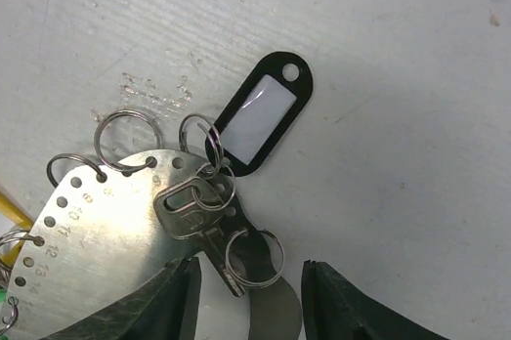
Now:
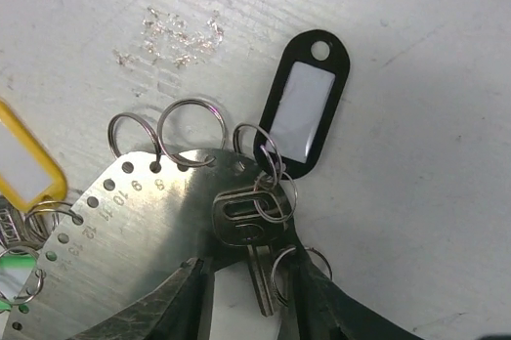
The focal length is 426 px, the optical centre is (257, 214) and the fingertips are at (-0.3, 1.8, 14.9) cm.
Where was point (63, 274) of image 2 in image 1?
[35, 296]
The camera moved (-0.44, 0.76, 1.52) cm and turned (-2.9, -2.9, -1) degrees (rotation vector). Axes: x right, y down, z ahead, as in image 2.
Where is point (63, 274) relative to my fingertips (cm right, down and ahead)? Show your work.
In image 1: (35, 296)
Lens distortion: too large to triangulate
Depth by eye: about 16.8 cm
Right of the camera = (x - centre x) * depth / focal length = (63 - 257) * 16.8 / 426 = -7.7 cm
Down from the camera = (y - centre y) * depth / focal length = (274 - 214) * 16.8 / 426 = 2.4 cm
Offset = (right, down, depth) - fingertips = (-7.7, 2.4, 16.8) - (-0.3, 1.8, 14.9) = (-7.4, 0.6, 1.9) cm
Between the fingers? no
